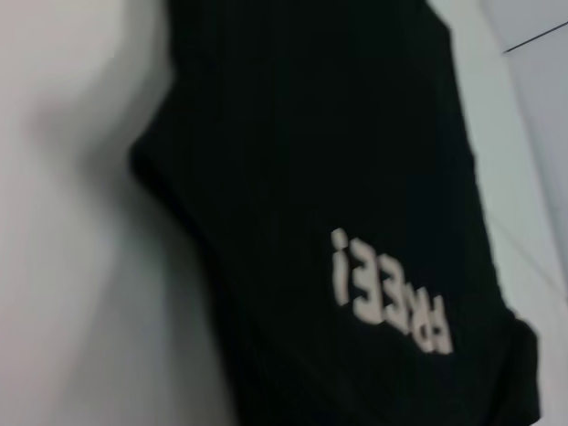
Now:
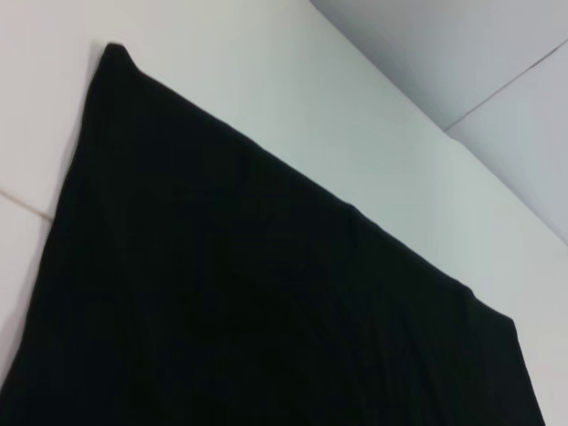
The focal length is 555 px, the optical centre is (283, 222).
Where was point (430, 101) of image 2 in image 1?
out of view
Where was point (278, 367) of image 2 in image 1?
[313, 39]
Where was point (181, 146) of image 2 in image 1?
out of view
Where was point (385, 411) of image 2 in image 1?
[378, 101]
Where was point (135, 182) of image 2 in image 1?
out of view
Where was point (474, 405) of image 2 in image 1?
[431, 124]
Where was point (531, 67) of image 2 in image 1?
out of view
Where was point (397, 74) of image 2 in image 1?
out of view
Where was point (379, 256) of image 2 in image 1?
out of view
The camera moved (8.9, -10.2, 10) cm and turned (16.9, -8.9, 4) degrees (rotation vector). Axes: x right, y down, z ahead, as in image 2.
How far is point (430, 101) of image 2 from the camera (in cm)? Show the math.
In image 1: out of view, so can't triangulate
Estimated depth: about 90.9 cm
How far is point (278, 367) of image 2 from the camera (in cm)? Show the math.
In image 1: (313, 39)
Lens distortion: small
With the camera's turn undone = (313, 39) rotated by (-16.9, 8.9, -4) degrees = (391, 203)
Shift in y = 203 - 367 = -164 px
Pixels from centre = 203 - 222 = -19 px
Depth = (focal length * move down - pixels from centre * move ahead) / shift = (555 * (-10.2) - (-19) * 10) / (-164) = (-5661 - (-190)) / (-164) = -5471 / (-164) = 33.4 cm
